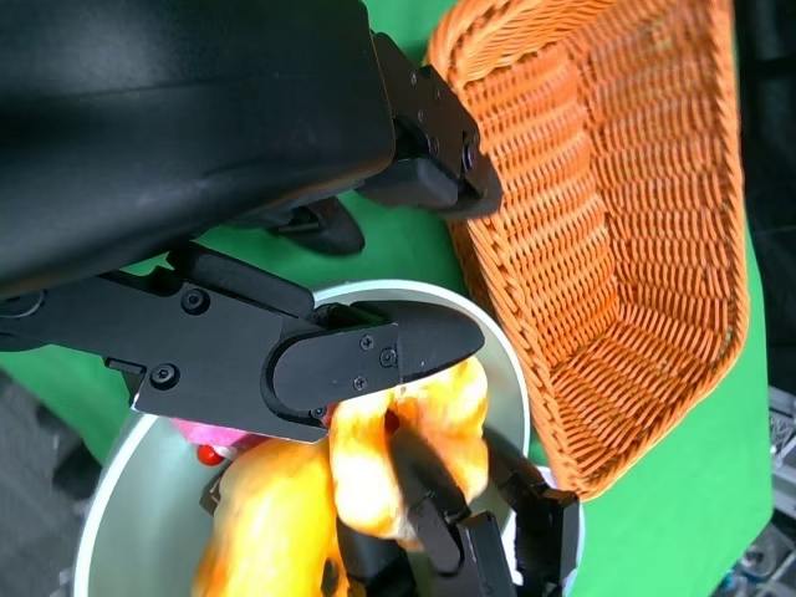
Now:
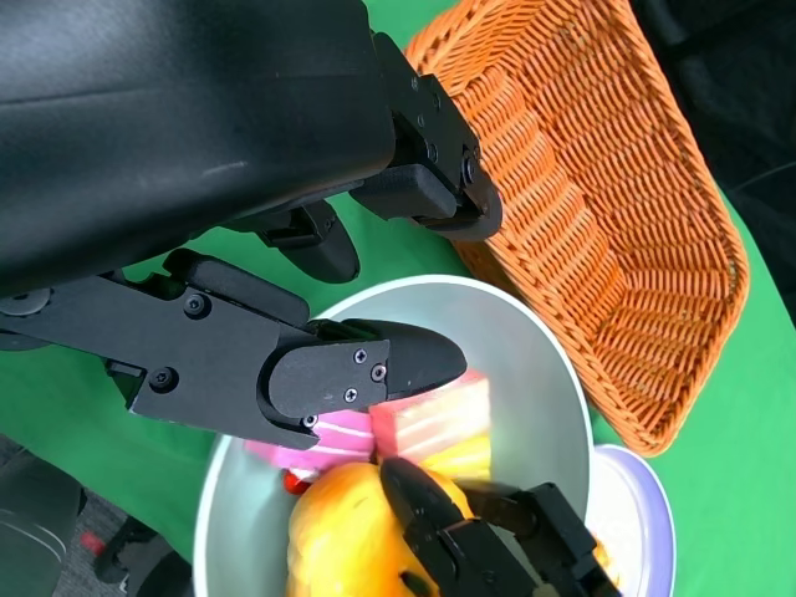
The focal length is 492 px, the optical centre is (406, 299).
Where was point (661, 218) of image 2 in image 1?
[676, 261]
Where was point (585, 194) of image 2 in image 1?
[607, 212]
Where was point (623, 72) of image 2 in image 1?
[694, 96]
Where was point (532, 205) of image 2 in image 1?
[548, 210]
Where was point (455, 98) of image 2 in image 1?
[496, 73]
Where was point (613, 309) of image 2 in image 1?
[596, 336]
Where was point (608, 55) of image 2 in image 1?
[685, 71]
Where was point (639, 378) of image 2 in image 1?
[596, 417]
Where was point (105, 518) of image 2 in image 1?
hidden
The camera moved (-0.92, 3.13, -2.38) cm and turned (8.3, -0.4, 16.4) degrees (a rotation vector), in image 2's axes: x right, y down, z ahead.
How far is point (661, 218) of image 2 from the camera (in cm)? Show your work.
Match in image 1: (676, 261)
Lens distortion: small
Corrected for the turn = (676, 261) rotated by (-8.3, 0.4, -16.4) degrees = (666, 257)
Shift in y = 257 - 218 = 39 px
Pixels from centre = 257 - 299 = -42 px
Depth = (focal length * move down - pixels from centre * move ahead) / shift = (492 * 3.13 - (-42) * (-2.38)) / 39 = (1539.96 - 99.96) / 39 = 1440 / 39 = 36.9 cm
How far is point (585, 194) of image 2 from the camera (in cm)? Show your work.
Match in image 1: (607, 212)
Lens distortion: small
Corrected for the turn = (607, 212) rotated by (-8.3, 0.4, -16.4) degrees = (584, 231)
Shift in y = 231 - 194 = 37 px
Pixels from centre = 231 - 299 = -68 px
Depth = (focal length * move down - pixels from centre * move ahead) / shift = (492 * 3.13 - (-68) * (-2.38)) / 37 = (1539.96 - 161.84) / 37 = 1378.12 / 37 = 37.2 cm
